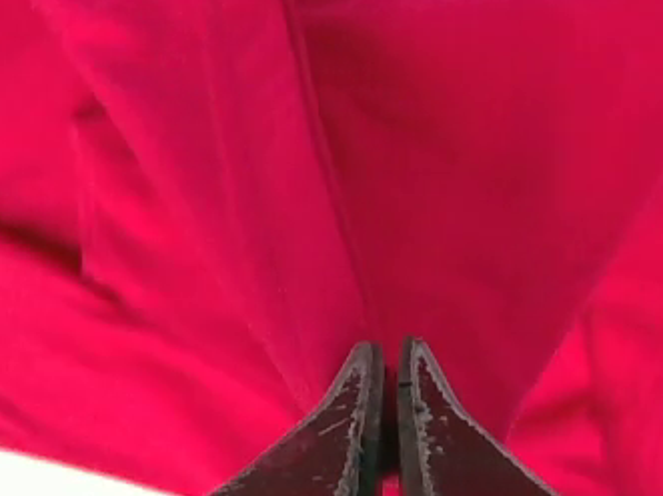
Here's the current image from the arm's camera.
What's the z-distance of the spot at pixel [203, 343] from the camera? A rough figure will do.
30cm.
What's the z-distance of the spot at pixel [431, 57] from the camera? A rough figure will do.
23cm.
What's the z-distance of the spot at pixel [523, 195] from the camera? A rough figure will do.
23cm.
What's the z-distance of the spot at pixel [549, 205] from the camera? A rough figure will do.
23cm.
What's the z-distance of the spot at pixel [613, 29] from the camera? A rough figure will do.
21cm.
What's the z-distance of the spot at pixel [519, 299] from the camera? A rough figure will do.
23cm.
